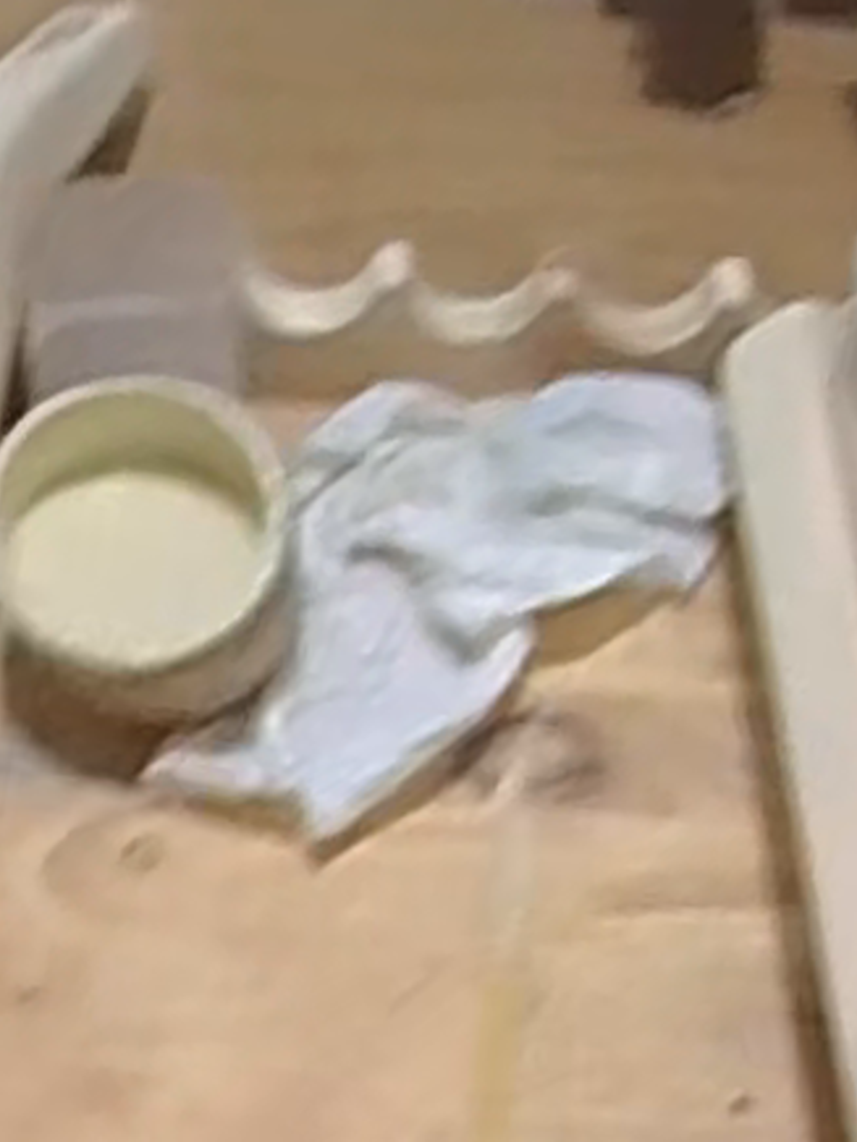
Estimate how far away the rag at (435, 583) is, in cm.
56.9
